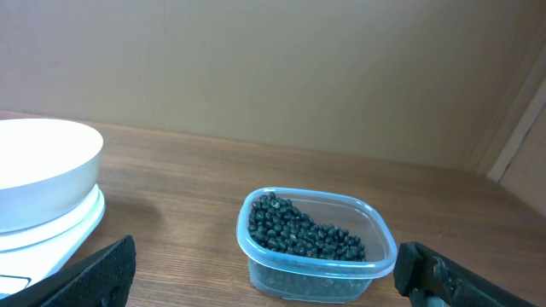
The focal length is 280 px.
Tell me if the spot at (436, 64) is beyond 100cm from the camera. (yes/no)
No
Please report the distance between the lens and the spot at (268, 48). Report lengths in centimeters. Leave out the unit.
55.5
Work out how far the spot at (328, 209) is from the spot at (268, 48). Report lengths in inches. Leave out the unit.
14.1
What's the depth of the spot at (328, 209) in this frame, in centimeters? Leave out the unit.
34.4
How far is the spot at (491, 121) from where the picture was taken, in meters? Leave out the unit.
0.619
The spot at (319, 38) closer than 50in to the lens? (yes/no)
Yes
